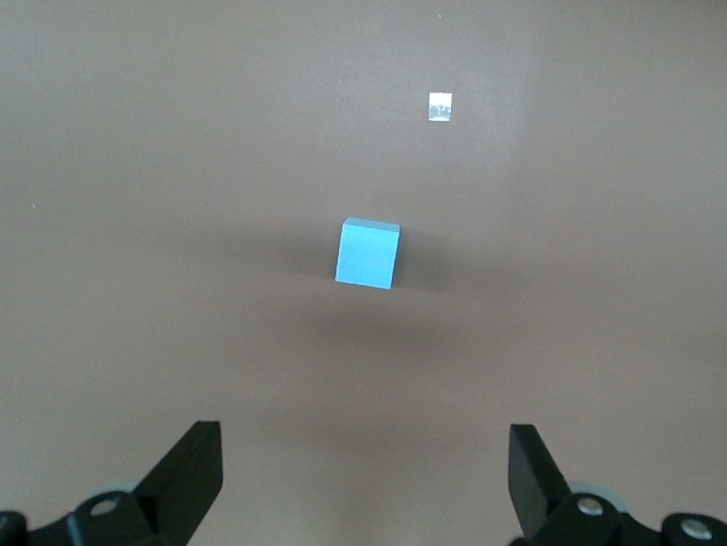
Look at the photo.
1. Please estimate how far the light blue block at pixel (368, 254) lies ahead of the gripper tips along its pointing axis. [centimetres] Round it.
Roughly 36 centimetres.
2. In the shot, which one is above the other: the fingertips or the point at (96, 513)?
The fingertips.
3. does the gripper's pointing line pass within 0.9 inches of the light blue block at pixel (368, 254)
no
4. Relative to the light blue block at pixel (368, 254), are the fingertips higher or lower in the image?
Lower.
